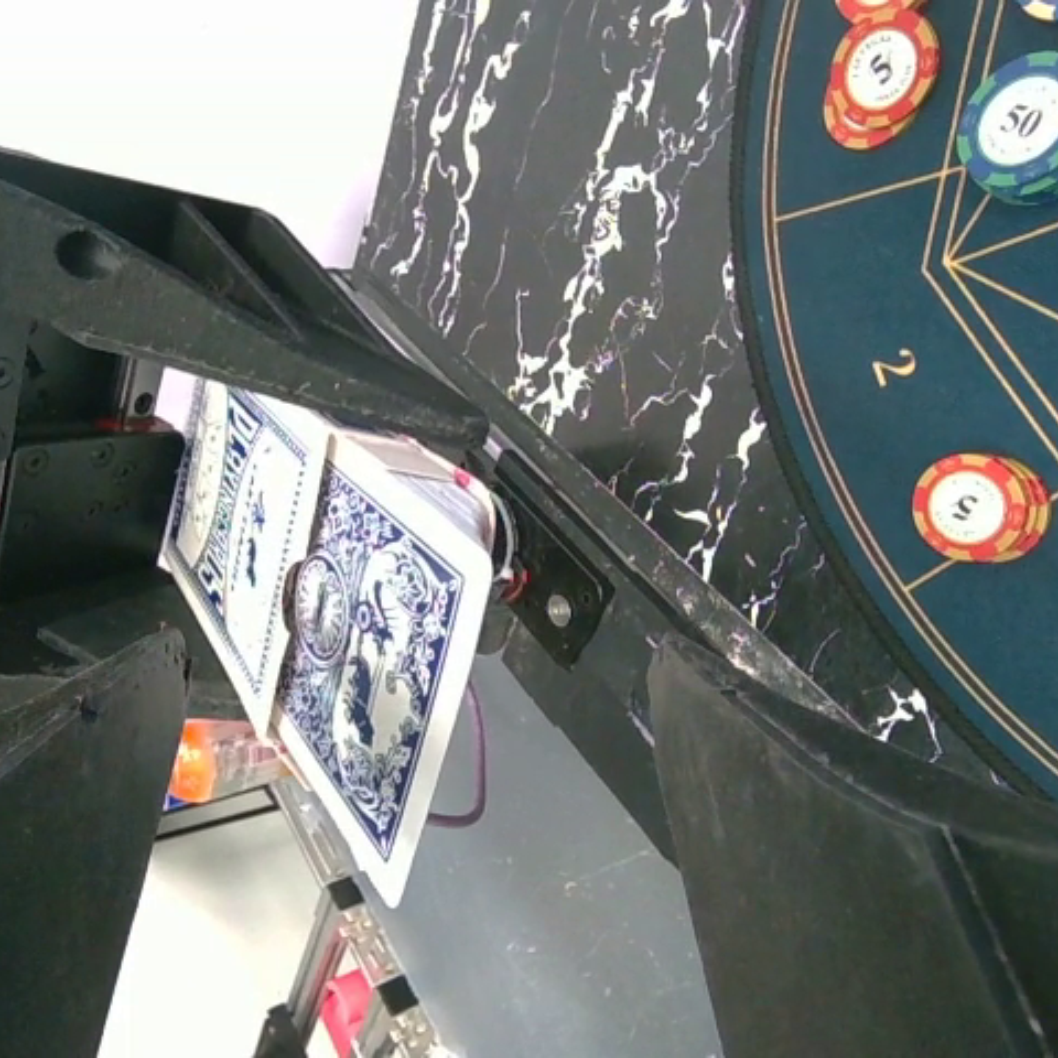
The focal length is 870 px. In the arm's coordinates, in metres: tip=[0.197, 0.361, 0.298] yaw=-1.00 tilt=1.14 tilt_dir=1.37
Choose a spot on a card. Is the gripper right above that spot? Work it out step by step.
Card: at (393, 578)
Where the gripper would land: (413, 652)
Offset right in the image ≈ 0.006 m (measured parallel to the ground, though from here the point appears left of the landing spot)
Offset up in the image ≈ 0.015 m
Image right, in the arm's axes = (cos(yaw), sin(yaw)) = (cos(-1.00), sin(-1.00)) = (0.540, -0.841)
Image up, in the arm's axes = (-sin(yaw), cos(yaw)) = (0.841, 0.540)
Move = offset right × image right + offset up × image up = 0.006 × (0.540, -0.841) + 0.015 × (0.841, 0.540) = (0.016, 0.003) m
Target = tip + move = (0.197, 0.361) + (0.016, 0.003) = (0.213, 0.364) m
Distance to move = √(0.016² + 0.003²) = 0.016 m
Lined up (within 0.02 m)? 0.016 < 0.02, so yes
